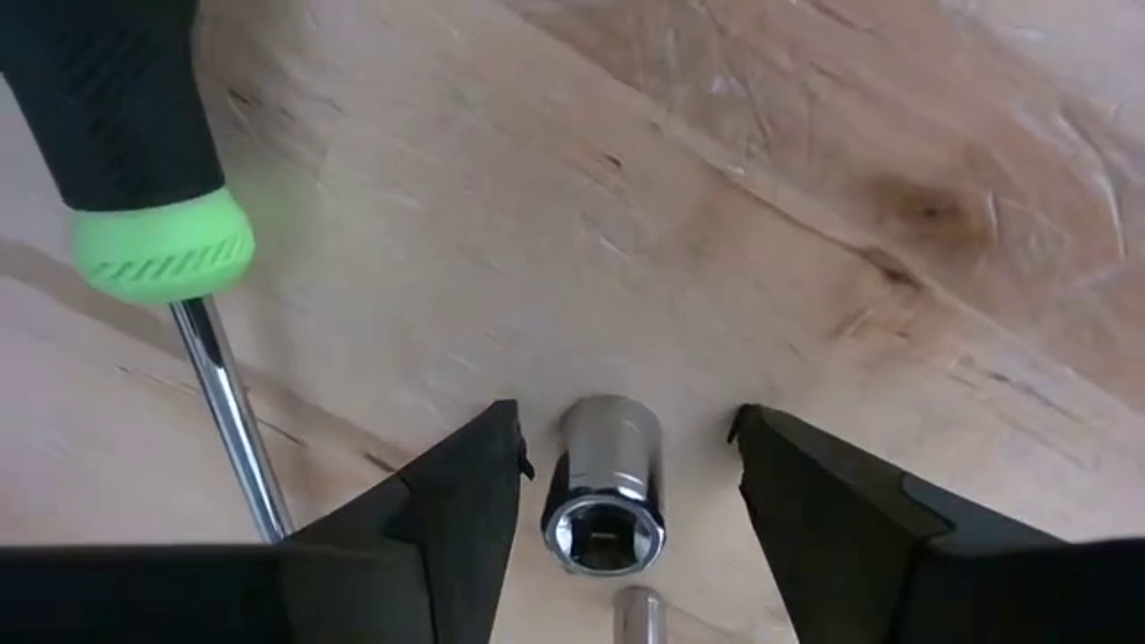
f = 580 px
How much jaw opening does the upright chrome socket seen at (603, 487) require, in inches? 0.7in
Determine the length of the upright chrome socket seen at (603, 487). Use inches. 1.2in
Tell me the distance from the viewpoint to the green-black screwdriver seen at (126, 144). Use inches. 2.9in
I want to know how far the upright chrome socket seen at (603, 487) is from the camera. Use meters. 0.094m
